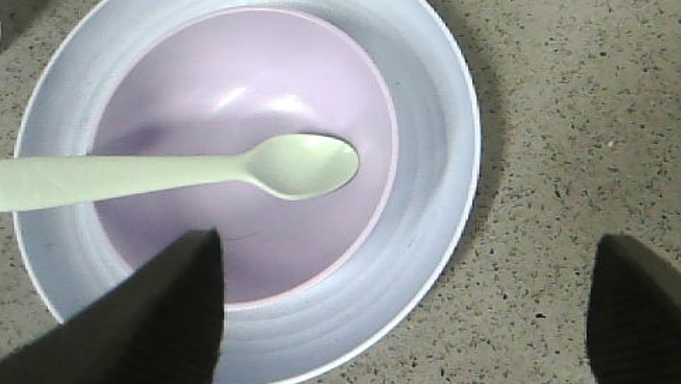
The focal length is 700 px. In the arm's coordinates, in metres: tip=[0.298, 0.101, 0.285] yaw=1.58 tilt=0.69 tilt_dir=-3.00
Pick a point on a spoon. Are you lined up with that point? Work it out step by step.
Spoon: pixel (291, 165)
Spot straight below the gripper: (450, 313)
Offset right in the image ≈ -0.075 m
Offset up in the image ≈ 0.066 m
Image right, in the arm's axes = (cos(yaw), sin(yaw)) = (cos(1.58), sin(1.58)) = (-0.009, 1.000)
Image up, in the arm's axes = (-sin(yaw), cos(yaw)) = (-1.000, -0.009)
Move = offset right * image right + offset up * image up = -0.075 * (-0.009, 1.000) + 0.066 * (-1.000, -0.009) = (-0.065, -0.076) m
Target = tip + move = (0.298, 0.101) + (-0.065, -0.076) = (0.233, 0.025) m
Length of the move = sqrt((-0.065)^2 + (-0.076)^2) = 0.100 m
Lined up (within 0.02 m)? 0.100 >= 0.02, so no
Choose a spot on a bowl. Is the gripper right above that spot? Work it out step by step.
Bowl: pixel (293, 329)
Spot straight below the gripper: (450, 313)
Offset right in the image ≈ -0.070 m
Offset up in the image ≈ -0.008 m
Image right, in the arm's axes = (cos(yaw), sin(yaw)) = (cos(1.58), sin(1.58)) = (-0.009, 1.000)
Image up, in the arm's axes = (-sin(yaw), cos(yaw)) = (-1.000, -0.009)
Move = offset right * image right + offset up * image up = -0.070 * (-0.009, 1.000) + (-0.008) * (-1.000, -0.009) = (0.009, -0.070) m
Target = tip + move = (0.298, 0.101) + (0.009, -0.070) = (0.307, 0.031) m
Length of the move = sqrt(0.009^2 + (-0.070)^2) = 0.071 m
Lined up (within 0.02 m)? 0.071 >= 0.02, so no
